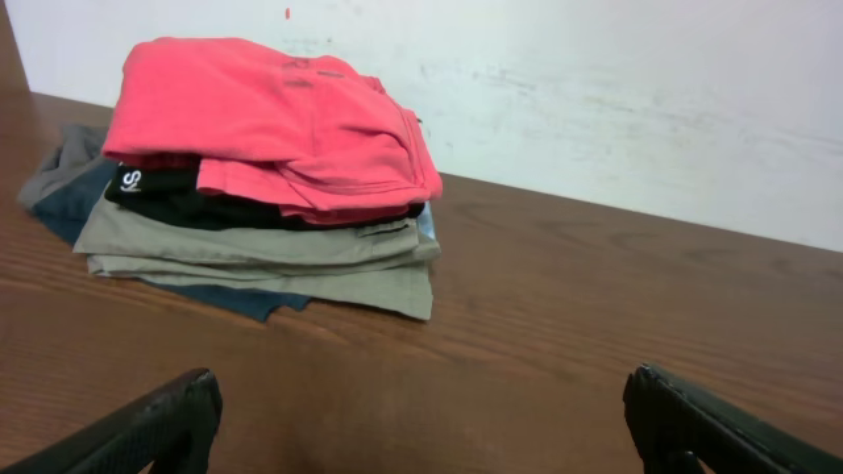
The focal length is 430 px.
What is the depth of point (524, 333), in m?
0.363
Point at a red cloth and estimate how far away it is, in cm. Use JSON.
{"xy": [299, 133], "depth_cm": 30.2}
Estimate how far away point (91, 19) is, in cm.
52.2
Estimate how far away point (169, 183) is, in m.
0.295
